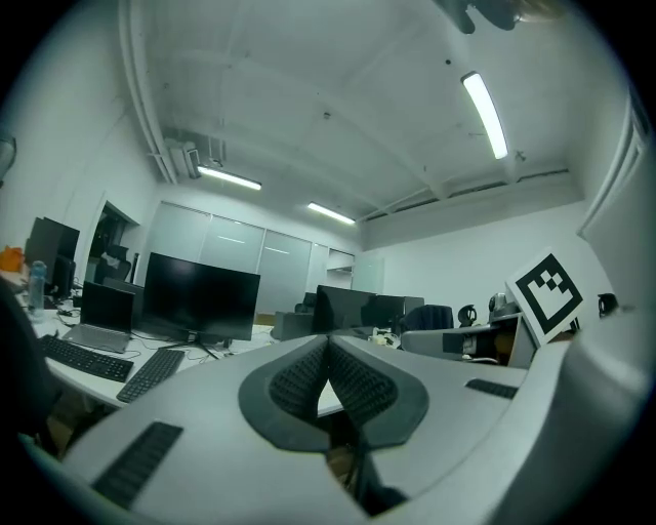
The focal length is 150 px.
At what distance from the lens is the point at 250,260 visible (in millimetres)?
3382

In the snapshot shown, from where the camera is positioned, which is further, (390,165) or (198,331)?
(390,165)

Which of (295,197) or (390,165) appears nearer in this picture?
(390,165)

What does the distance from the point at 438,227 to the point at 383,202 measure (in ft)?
5.597

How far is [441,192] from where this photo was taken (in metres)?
3.278

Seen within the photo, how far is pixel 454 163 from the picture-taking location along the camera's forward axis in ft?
7.864

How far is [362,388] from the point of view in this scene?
7.1 centimetres

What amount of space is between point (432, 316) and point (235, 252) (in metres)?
3.673

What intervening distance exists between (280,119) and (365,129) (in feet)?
4.871

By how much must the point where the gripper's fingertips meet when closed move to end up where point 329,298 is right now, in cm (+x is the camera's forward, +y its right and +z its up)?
(95.4, -0.3, -22.0)

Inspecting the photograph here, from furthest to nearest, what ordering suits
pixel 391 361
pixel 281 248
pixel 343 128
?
pixel 281 248 > pixel 343 128 > pixel 391 361

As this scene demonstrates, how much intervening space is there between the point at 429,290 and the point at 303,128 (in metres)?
4.265

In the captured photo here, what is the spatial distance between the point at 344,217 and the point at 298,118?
2.492 m

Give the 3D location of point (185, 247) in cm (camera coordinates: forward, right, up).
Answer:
(259.3, -301.8, 25.1)

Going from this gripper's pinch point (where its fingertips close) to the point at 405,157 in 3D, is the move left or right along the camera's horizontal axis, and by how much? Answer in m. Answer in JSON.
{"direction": "right", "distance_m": 1.475}

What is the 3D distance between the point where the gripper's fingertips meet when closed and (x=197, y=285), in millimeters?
900

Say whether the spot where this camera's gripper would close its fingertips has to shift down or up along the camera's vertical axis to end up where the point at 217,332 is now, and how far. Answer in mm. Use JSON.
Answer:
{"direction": "down", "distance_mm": 340}

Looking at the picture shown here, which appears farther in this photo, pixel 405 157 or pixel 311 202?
pixel 311 202

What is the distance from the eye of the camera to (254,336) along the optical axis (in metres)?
1.124

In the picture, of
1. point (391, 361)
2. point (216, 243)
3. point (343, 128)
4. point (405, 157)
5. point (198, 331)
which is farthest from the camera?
point (216, 243)

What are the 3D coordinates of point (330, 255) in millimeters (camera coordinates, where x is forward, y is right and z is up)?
(4870, 55, 118)

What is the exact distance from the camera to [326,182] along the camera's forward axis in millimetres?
3848

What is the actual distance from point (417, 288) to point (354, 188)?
9.997 feet

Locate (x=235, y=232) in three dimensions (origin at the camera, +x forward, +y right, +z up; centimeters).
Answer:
(326.3, -215.7, 63.1)

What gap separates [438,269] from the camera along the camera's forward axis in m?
3.212

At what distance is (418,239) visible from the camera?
3885 mm

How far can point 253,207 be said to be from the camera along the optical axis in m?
3.584
